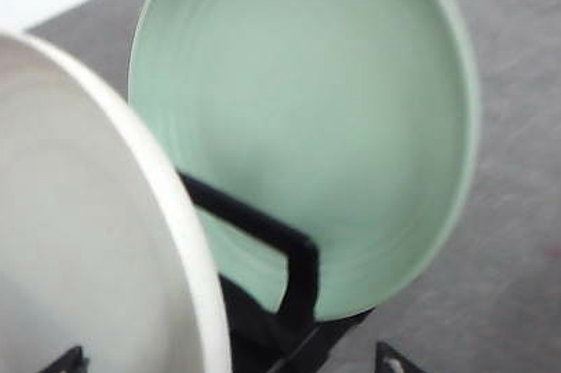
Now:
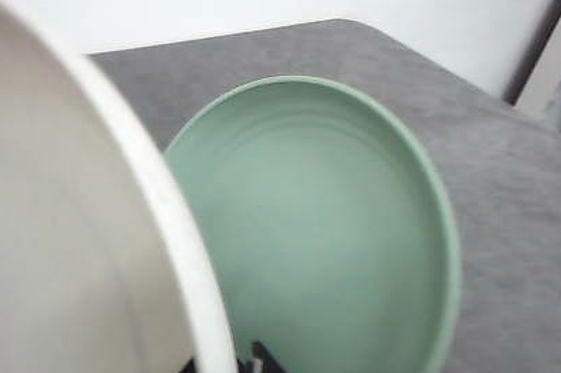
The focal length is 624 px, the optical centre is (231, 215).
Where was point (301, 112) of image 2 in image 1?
out of view
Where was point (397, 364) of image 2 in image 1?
[438, 159]
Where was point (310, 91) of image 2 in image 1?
out of view
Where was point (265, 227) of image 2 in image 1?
[259, 92]
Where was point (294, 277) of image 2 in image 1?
[305, 127]
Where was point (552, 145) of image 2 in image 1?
out of view
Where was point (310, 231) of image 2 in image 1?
[304, 72]
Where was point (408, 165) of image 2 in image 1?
out of view
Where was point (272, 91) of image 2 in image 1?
out of view
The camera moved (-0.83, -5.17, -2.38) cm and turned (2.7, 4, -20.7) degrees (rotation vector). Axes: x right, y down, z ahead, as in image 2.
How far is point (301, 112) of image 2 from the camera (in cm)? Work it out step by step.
Same point in image 1: out of view, so can't triangulate
Depth by eye ~ 33.5 cm
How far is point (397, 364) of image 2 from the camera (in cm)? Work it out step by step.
Same point in image 1: (438, 159)
Lens distortion: small
Without the rotation = (438, 159) rotated by (-2.7, -4, 20.7) degrees = (393, 256)
Disparity in y = 256 - 364 = -108 px
Pixels from centre = 256 - 215 = 41 px
Depth = (focal length * move down - pixels from centre * move ahead) / disparity = (624 * (-5.17) - 41 * (-2.38)) / (-108) = (-3226.08 - (-97.58)) / (-108) = -3128.5 / (-108) = 29.0 cm
